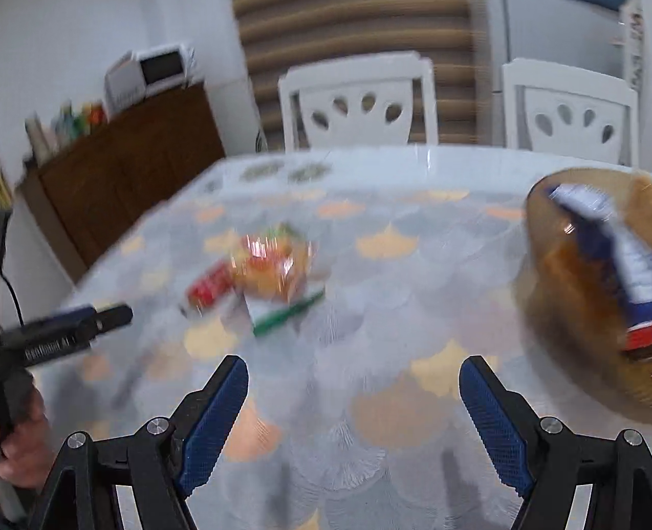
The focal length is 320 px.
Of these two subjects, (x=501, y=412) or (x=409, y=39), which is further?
(x=409, y=39)

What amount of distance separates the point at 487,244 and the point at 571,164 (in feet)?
1.084

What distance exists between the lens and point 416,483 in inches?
5.32

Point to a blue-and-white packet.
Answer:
(629, 262)

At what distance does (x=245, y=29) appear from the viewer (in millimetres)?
1380

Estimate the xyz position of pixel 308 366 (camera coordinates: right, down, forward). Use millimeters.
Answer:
(-13, 70, 213)

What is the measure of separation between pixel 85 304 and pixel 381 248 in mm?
387

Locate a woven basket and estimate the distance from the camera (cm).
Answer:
(598,364), 12.0 cm

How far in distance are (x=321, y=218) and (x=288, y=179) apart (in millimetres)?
181

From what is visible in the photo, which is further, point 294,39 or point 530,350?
point 294,39

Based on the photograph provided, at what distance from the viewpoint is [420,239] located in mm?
294

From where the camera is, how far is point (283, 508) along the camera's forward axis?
0.137 m

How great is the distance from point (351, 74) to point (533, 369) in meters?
0.676

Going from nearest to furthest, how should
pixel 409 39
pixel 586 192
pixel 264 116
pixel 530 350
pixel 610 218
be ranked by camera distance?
pixel 610 218 → pixel 586 192 → pixel 530 350 → pixel 409 39 → pixel 264 116

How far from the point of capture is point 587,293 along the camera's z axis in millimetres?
130

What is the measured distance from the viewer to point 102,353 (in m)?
0.258

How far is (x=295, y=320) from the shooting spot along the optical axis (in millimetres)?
249

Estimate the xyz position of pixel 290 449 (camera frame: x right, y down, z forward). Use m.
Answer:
(-0.023, 0.110, 0.166)

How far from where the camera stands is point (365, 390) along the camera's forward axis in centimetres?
18.9
